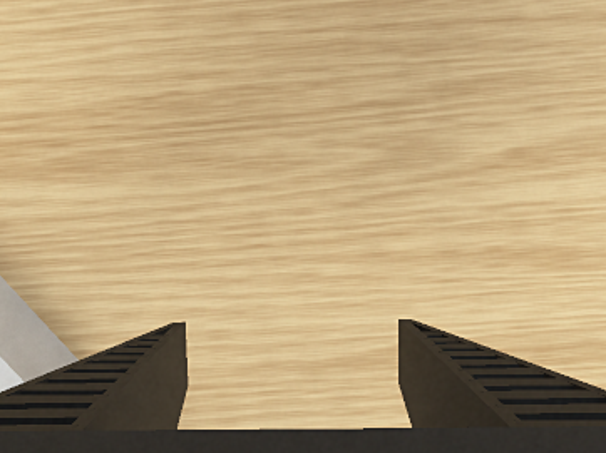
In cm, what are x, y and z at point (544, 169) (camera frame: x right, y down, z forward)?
(8.7, -2.1, 19.6)

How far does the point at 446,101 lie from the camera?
189mm

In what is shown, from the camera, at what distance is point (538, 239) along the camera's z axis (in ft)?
0.66

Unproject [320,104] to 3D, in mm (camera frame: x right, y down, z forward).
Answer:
(6, -44, 187)

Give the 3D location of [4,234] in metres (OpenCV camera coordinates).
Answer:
(-0.111, 0.003, 0.192)

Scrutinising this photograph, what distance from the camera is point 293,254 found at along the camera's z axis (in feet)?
0.65

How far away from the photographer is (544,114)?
0.19m

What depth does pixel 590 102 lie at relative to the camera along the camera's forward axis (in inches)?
7.54

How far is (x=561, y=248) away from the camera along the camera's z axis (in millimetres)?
203

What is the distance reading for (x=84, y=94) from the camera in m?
0.18

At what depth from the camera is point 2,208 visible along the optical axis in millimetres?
190

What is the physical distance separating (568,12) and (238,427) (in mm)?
195

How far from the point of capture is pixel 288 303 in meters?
0.20

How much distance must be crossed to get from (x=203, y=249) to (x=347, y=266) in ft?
0.18
